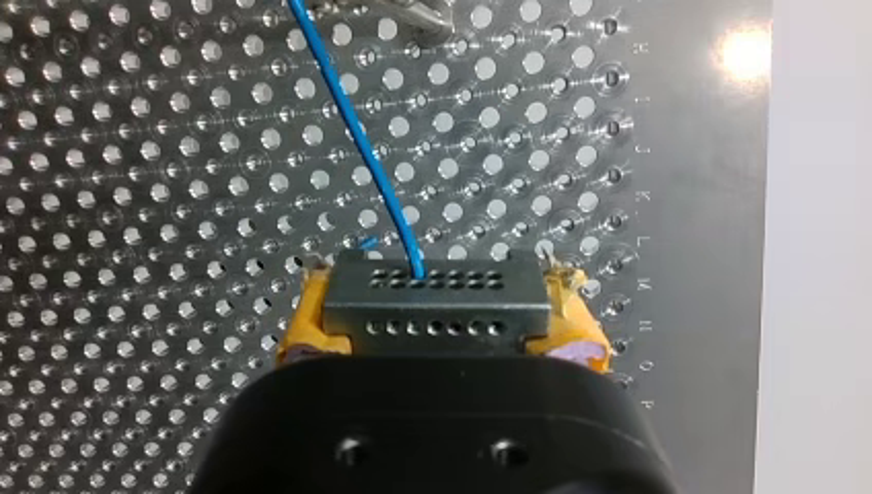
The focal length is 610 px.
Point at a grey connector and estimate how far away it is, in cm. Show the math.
Pixel: (432, 295)
Edge pixels: (326, 302), (550, 304)
Apparent size = sqrt((550 - 326)^2 + (304 - 302)^2) = 224 px
Physical size: about 4.4 cm
Distance from the camera = focal length * physical size / apparent size = 610 * 4.4 / 224 = 12.0 cm
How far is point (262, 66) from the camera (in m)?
0.277
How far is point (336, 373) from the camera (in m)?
0.085
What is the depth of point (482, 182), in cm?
27.9
